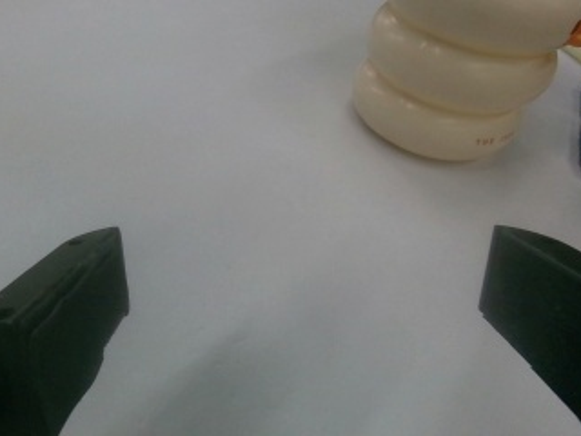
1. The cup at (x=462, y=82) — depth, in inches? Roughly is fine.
8 inches
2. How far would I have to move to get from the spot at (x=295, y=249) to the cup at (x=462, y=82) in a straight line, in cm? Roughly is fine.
12 centimetres
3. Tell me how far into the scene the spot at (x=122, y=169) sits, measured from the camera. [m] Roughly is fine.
0.19 metres
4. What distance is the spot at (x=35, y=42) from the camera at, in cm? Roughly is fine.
26 centimetres
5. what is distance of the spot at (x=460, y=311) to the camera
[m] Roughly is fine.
0.17 metres
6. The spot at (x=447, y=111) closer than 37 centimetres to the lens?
yes
